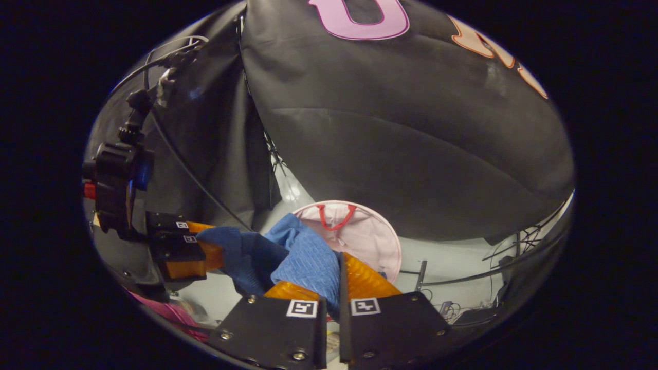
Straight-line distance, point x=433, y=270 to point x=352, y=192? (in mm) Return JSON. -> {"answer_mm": 601}
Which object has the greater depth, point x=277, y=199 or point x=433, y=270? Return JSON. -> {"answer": "point x=277, y=199"}
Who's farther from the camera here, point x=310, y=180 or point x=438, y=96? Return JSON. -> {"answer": "point x=310, y=180"}
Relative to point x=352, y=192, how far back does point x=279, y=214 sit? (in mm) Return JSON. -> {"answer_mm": 195}
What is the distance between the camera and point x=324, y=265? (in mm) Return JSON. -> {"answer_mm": 99}
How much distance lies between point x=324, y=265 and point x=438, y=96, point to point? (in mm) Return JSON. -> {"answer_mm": 458}
